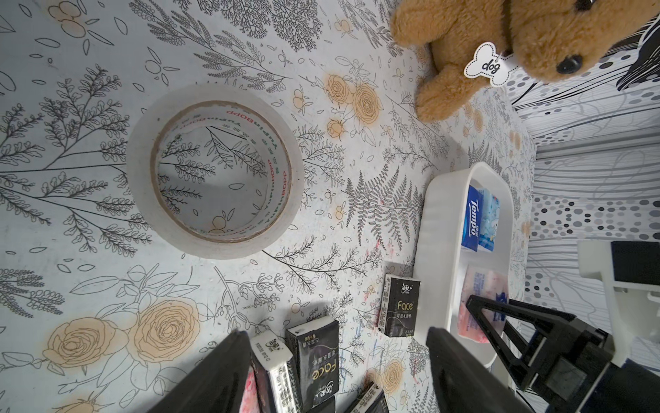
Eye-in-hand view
the tape roll at <214, 171> side relative to gripper (left/right): left
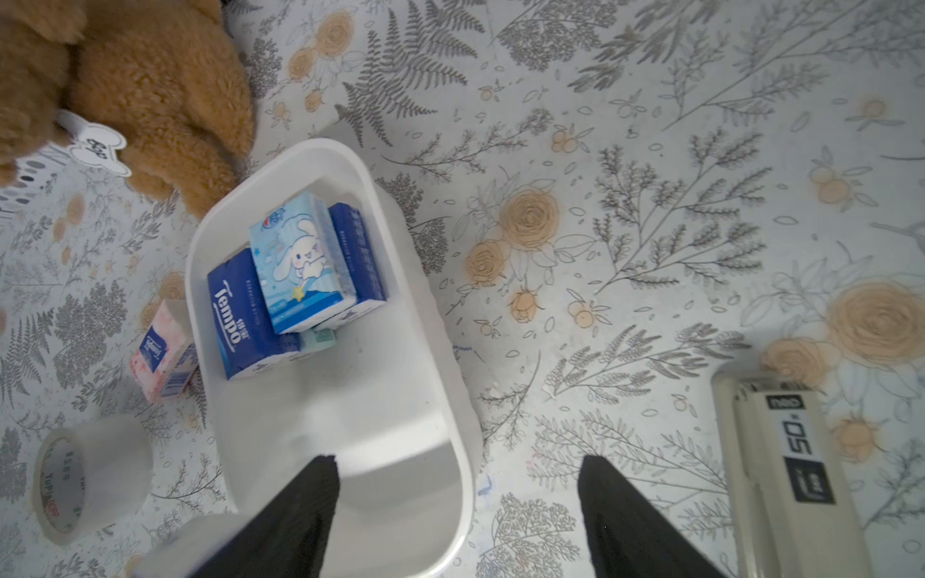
the pink packet at <163, 350> side relative to gripper (left/right): left
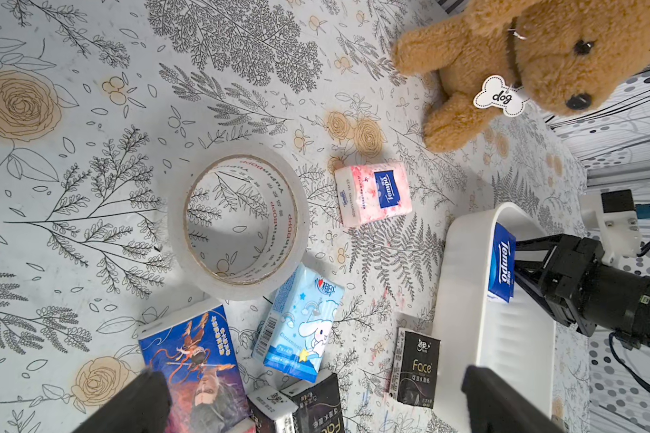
the tape roll side relative to gripper (left/right): left
